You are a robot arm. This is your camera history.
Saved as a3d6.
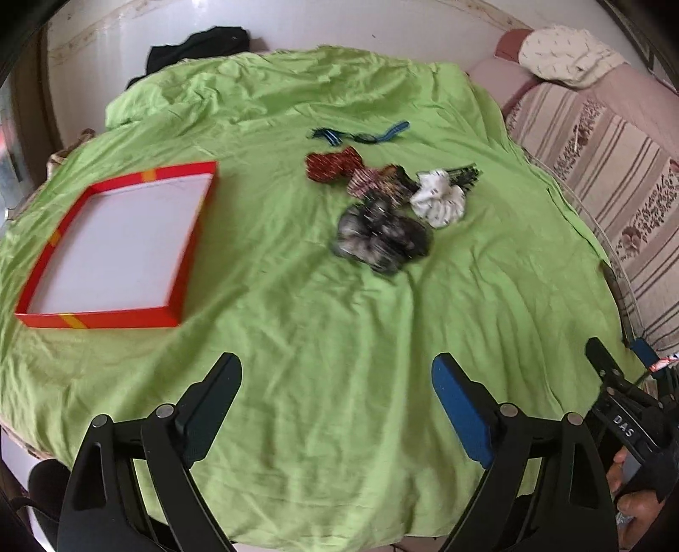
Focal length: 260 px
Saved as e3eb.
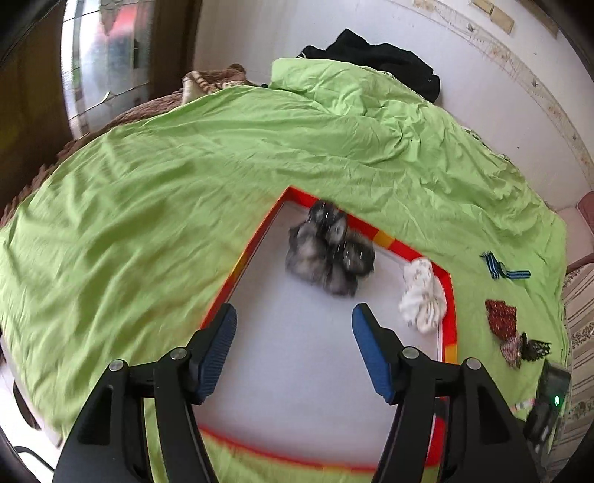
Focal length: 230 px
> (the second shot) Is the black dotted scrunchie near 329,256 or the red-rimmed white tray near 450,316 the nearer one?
black dotted scrunchie
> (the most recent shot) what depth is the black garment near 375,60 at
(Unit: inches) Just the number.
16.8
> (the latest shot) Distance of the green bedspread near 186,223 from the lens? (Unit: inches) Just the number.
8.8
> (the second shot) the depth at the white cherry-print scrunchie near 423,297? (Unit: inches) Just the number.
9.0
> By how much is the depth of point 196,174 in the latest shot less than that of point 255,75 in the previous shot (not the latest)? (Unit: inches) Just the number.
7.5
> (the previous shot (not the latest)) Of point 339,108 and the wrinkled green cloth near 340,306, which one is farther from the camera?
point 339,108
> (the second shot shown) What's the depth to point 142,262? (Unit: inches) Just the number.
7.1
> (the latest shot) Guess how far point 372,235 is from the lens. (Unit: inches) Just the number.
11.1
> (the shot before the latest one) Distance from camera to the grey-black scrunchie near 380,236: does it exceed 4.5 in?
yes
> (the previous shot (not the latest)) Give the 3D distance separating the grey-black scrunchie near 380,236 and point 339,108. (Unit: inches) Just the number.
17.3
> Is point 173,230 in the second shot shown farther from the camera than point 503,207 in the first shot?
no
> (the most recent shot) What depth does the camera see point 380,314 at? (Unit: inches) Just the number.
9.1
